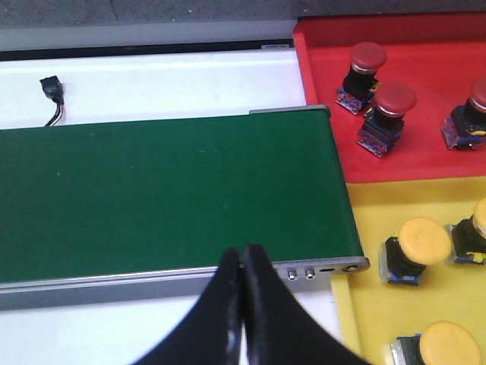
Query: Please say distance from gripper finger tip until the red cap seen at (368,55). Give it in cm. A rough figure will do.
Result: The distance from the fingertips to the red cap seen at (368,55) is 34 cm.
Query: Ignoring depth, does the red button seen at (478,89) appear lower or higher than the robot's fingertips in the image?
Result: The red button seen at (478,89) is higher in the image.
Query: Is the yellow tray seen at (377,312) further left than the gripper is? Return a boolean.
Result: false
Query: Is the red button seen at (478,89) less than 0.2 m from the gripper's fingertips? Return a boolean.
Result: false
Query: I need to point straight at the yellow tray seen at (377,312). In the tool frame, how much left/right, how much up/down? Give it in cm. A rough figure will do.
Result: In the gripper's own frame, pointing the fingers straight at the yellow tray seen at (377,312) calls for a shift of 11 cm to the right and 16 cm down.
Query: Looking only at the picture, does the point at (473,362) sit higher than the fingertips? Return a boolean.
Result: False.
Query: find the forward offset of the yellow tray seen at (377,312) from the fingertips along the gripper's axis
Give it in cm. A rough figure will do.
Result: The approach-axis offset between the TCP and the yellow tray seen at (377,312) is 17 cm.
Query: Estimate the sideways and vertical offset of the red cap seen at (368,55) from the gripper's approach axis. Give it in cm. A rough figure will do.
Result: The sideways and vertical offset from the gripper's axis to the red cap seen at (368,55) is 13 cm to the right and 5 cm up.
